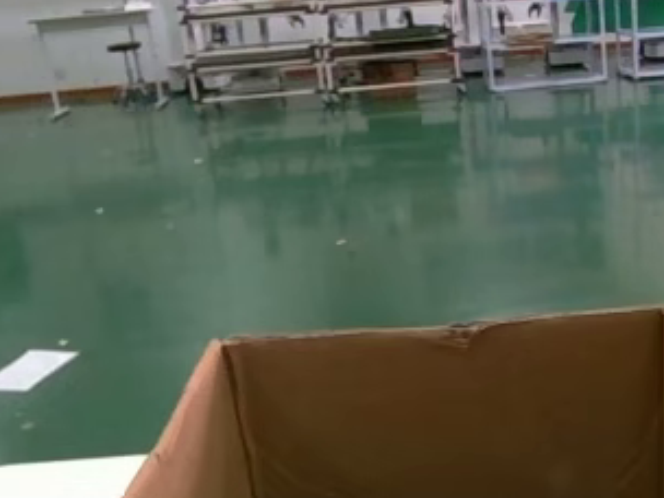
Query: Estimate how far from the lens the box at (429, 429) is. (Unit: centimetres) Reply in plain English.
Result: The z-distance from the camera to the box at (429, 429) is 45.7 centimetres.
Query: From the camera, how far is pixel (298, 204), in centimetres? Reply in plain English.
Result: The camera is separated from pixel (298, 204) by 432.3 centimetres.
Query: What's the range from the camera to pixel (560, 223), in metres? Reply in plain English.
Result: Seen from the camera, pixel (560, 223) lies at a depth of 3.626 metres.
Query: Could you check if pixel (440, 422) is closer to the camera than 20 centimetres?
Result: nope
